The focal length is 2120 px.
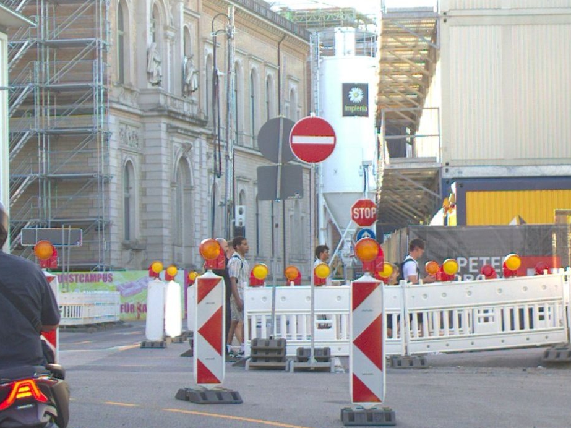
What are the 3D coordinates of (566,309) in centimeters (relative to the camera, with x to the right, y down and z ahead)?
(371, 125, 2799)

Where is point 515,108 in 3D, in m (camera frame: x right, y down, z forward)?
(4.32, -1.97, 39.81)

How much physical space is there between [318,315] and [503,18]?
1332cm

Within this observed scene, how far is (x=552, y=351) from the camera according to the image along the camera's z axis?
28515 millimetres

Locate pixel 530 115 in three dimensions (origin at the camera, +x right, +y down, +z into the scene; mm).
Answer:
(4580, -1836, 39771)

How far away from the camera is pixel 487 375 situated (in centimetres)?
2499

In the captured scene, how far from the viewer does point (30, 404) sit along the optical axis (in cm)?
938

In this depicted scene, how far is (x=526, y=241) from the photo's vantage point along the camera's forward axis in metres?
32.6

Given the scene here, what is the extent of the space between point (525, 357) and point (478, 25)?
43.2 ft

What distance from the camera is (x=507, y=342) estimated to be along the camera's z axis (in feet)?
92.0

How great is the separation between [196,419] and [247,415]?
1.63 ft

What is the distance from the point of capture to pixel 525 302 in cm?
2799

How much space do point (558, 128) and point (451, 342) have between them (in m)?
12.4

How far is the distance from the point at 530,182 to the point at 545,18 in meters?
4.22

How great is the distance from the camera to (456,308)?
2800 centimetres

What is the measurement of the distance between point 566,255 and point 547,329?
4.32 meters

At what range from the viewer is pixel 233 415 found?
1834cm

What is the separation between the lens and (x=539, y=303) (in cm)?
2799
